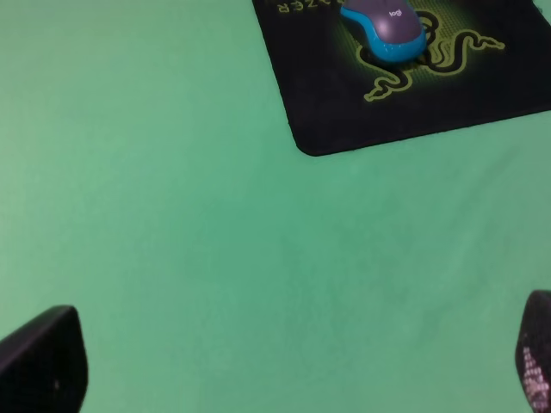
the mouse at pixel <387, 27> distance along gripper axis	40 cm
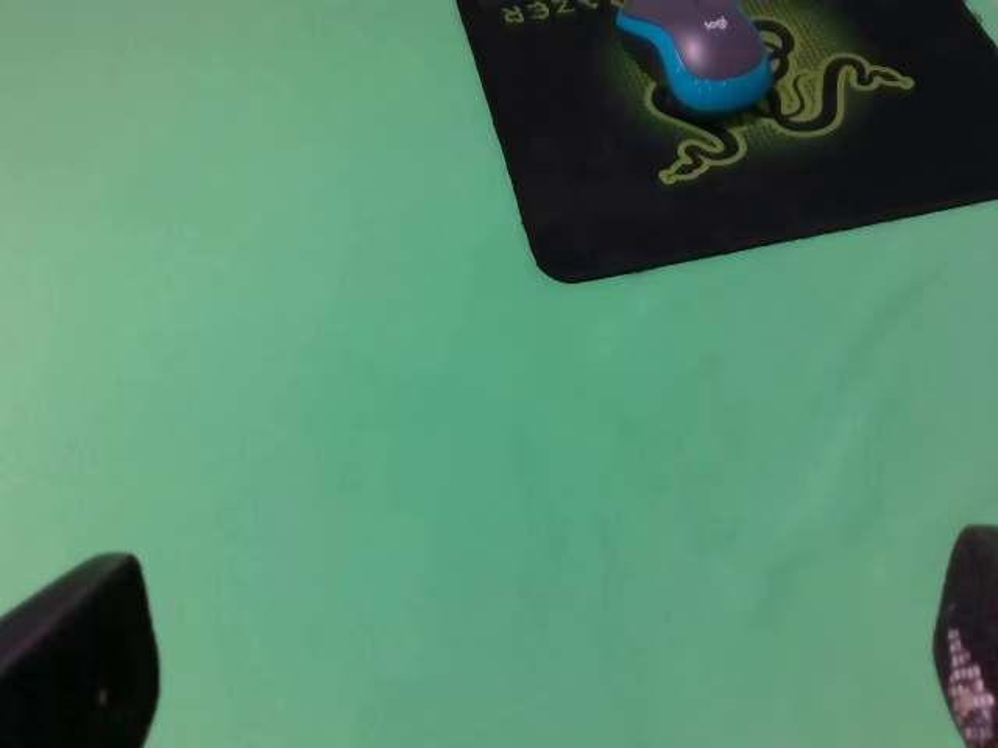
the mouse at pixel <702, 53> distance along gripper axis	40 cm
